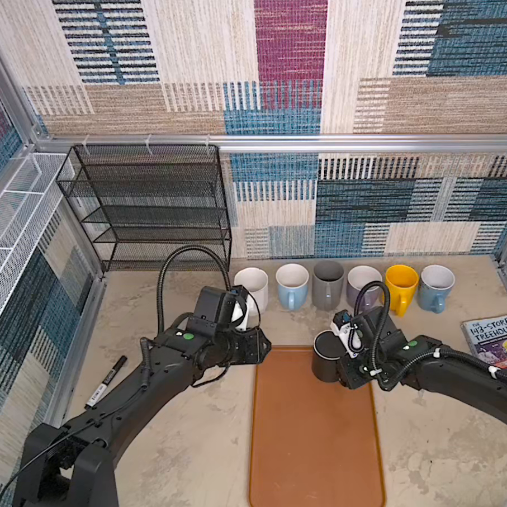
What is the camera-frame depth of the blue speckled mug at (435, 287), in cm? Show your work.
Physical size ≈ 11.9 cm
Edges: (429, 310), (441, 264)
Size in pixels = √((441 - 429)² + (310 - 264)²) = 48 px
Focal length ≈ 420 px
Distance from the camera = focal length × physical size / size in pixels = 420 × 11.9 / 48 = 104.1 cm
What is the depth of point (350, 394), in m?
0.960
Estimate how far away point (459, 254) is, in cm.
127.3
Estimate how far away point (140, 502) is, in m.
0.825
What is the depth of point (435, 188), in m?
1.107
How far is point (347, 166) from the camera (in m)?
1.049
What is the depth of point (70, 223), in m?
1.095
